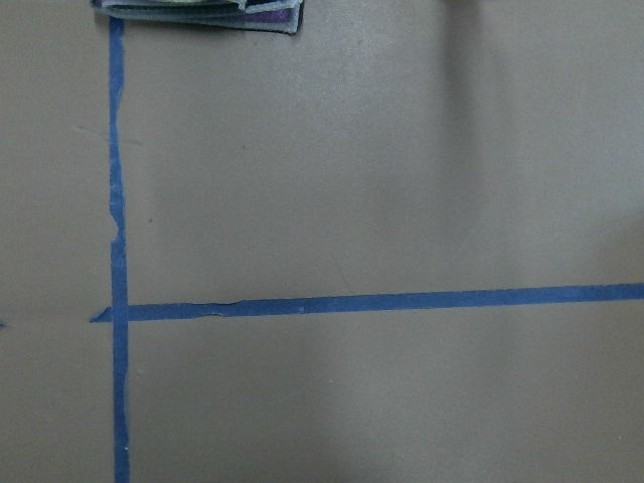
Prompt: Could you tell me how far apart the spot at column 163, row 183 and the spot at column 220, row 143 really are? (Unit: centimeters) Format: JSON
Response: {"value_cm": 4.4}

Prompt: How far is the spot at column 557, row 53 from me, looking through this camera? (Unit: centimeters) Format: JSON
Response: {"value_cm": 29.6}

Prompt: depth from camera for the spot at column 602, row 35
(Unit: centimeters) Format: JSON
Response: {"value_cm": 29.6}

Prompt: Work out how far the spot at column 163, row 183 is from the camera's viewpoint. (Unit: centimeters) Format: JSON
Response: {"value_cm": 29.5}

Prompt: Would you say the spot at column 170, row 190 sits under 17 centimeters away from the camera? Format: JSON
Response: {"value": false}

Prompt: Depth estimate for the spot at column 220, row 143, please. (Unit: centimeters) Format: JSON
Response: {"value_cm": 29.6}

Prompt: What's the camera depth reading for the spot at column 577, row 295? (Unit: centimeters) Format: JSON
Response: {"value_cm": 28.9}

